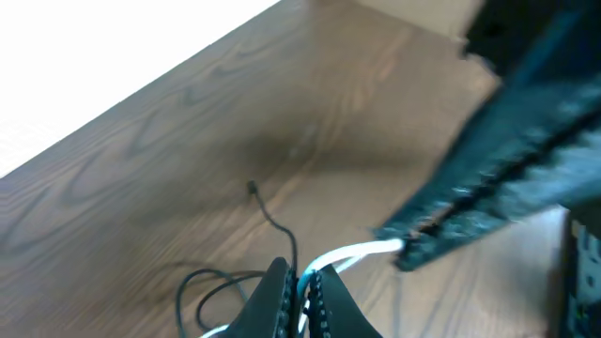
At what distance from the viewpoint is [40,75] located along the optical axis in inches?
16.12

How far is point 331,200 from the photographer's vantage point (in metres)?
0.459

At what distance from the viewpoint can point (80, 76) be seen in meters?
0.455

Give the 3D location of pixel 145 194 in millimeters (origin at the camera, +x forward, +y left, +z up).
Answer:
(432, 225, -36)

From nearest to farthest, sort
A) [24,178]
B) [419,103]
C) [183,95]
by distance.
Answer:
[24,178]
[183,95]
[419,103]

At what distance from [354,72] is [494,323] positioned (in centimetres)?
49.7

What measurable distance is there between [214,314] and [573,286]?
46.6cm

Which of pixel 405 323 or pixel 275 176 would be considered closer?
pixel 405 323

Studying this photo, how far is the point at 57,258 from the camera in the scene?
0.371 meters

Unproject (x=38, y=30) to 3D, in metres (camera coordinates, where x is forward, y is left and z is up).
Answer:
(0.385, 0.336, 0.177)

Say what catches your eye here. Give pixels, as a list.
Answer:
- white cable (352, 253)

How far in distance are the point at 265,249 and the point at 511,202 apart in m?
0.357

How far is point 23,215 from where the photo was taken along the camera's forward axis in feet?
1.302

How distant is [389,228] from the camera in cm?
9.3

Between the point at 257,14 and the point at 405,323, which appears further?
the point at 257,14

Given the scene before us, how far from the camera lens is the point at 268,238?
1.362 ft

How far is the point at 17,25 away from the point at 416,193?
1.644 ft

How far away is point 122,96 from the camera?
0.532 m
